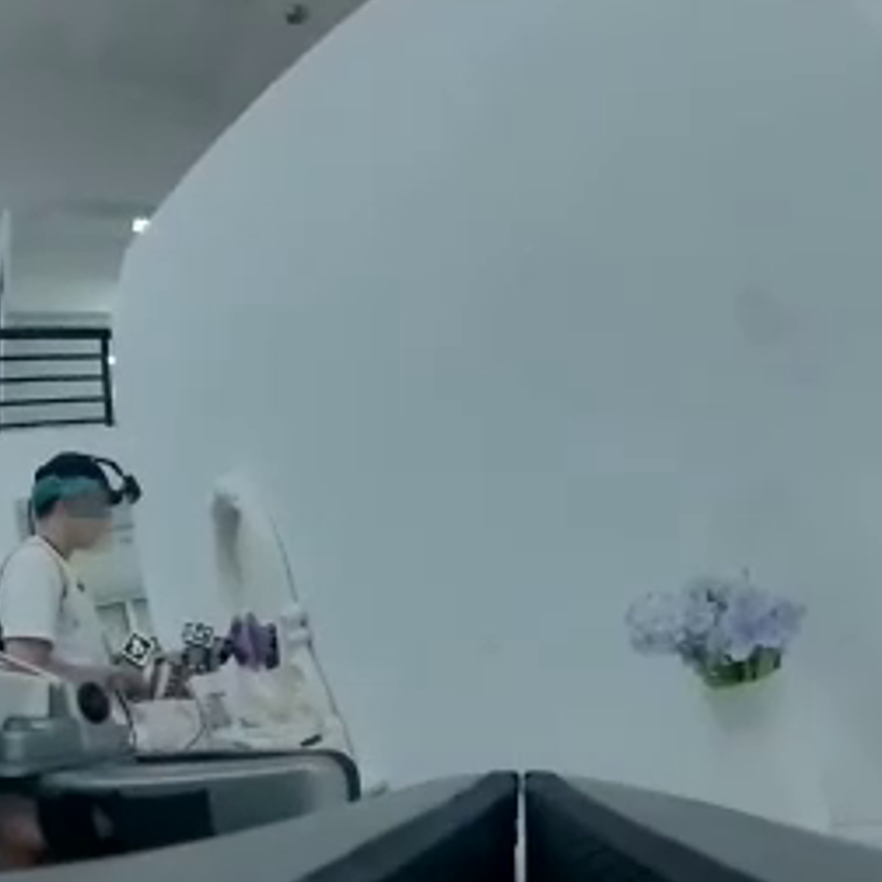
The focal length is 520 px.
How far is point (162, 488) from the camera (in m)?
2.256
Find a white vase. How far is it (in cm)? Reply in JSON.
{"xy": [771, 775], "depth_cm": 39.6}
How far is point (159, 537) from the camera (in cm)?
243.3
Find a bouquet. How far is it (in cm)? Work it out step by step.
Position in the image: (733, 631)
Edge pixels: (692, 665), (731, 579)
Size in pixels = sqrt((731 - 692)^2 + (665 - 579)^2) = 94 px
Actual size: about 7.7 cm
Depth = focal length * actual size / size in pixels = 520 * 7.7 / 94 = 42.6 cm
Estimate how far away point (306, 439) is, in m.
1.179
